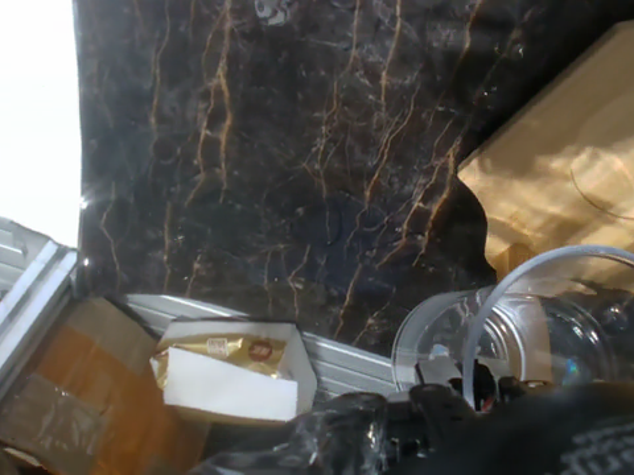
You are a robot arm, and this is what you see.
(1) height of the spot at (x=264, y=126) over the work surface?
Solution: 0.0 centimeters
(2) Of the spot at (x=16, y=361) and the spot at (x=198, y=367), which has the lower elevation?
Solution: the spot at (x=198, y=367)
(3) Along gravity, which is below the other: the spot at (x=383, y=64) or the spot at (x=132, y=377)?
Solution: the spot at (x=383, y=64)
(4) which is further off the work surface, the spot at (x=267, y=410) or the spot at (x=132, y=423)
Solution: the spot at (x=132, y=423)
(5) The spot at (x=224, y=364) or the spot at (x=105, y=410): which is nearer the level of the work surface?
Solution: the spot at (x=224, y=364)
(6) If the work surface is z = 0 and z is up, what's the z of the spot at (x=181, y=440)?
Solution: 6.2 centimeters
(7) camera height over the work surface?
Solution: 31.3 centimeters
